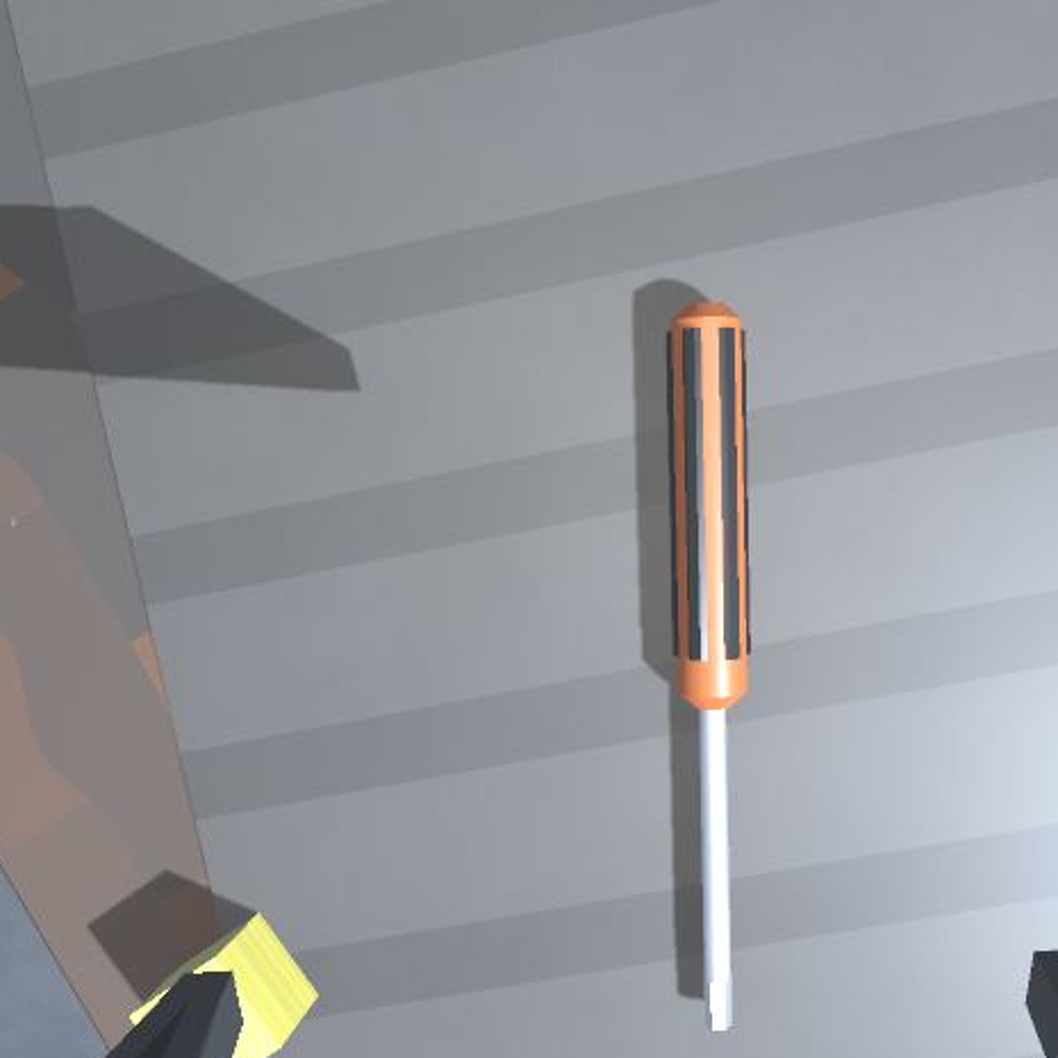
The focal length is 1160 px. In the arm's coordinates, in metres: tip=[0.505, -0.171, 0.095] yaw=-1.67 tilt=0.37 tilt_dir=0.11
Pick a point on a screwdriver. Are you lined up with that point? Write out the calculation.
Screwdriver: pixel (711, 583)
Spot straight below the gripper: (678, 695)
Offset right in the image ≈ 0.007 m
Offset up in the image ≈ 0.025 m
Image right, in the arm's axes = (cos(yaw), sin(yaw)) = (cos(-1.67), sin(-1.67)) = (-0.099, -0.995)
Image up, in the arm's axes = (-sin(yaw), cos(yaw)) = (0.995, -0.099)
Move = offset right × image right + offset up × image up = 0.007 × (-0.099, -0.995) + 0.025 × (0.995, -0.099) = (0.024, -0.009) m
Goal = tip + move = (0.505, -0.171) + (0.024, -0.009) = (0.529, -0.180) m
Length of the move = √(0.024² + (-0.009)²) = 0.026 m
Lined up (within 0.02 m)? 0.026 ≥ 0.02, so no
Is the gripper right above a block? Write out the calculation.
Block: pixel (260, 990)
Spot straight below the gripper: (678, 695)
Offset right in the image ≈ -0.082 m
Offset up in the image ≈ -0.053 m
Image right, in the arm's axes = (cos(yaw), sin(yaw)) = (cos(-1.67), sin(-1.67)) = (-0.099, -0.995)
Image up, in the arm's axes = (-sin(yaw), cos(yaw)) = (0.995, -0.099)
Move = offset right × image right + offset up × image up = -0.082 × (-0.099, -0.995) + (-0.053) × (0.995, -0.099) = (-0.045, 0.087) m
Goal = tip + move = (0.505, -0.171) + (-0.045, 0.087) = (0.460, -0.084) m
Length of the move = √((-0.045)² + 0.087²) = 0.098 m
Lined up (within 0.02 m)? 0.098 ≥ 0.02, so no
